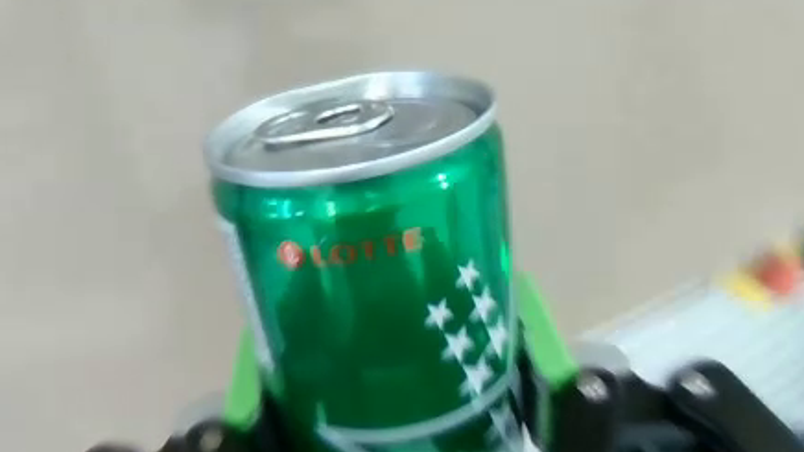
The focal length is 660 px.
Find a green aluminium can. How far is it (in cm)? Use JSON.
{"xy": [360, 187], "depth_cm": 9.4}
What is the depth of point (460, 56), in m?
0.33
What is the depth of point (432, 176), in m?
0.10
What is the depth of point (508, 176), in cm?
34.6
